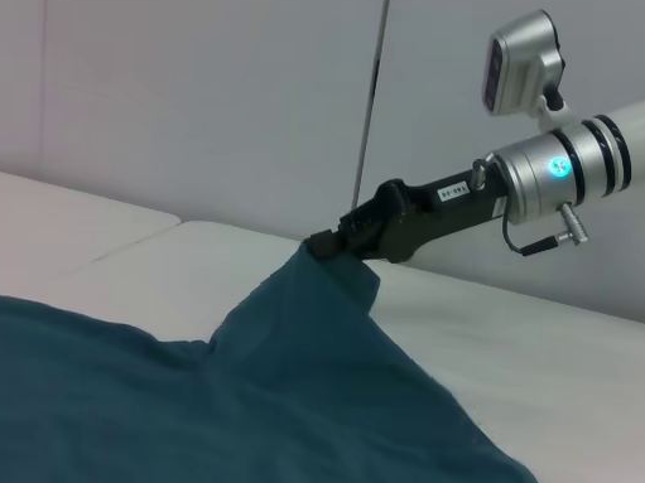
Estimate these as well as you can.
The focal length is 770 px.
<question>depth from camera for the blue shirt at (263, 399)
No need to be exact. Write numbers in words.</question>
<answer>four hundred sixty-one millimetres</answer>
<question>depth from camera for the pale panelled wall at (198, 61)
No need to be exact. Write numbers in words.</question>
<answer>eight hundred twenty millimetres</answer>
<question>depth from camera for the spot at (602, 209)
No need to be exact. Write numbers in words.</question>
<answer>seven hundred forty millimetres</answer>
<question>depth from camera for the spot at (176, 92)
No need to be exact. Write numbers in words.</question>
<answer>eight hundred thirty-seven millimetres</answer>
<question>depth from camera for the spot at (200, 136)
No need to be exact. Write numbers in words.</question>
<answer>eight hundred forty-two millimetres</answer>
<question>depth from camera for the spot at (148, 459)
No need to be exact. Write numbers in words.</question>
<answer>four hundred seven millimetres</answer>
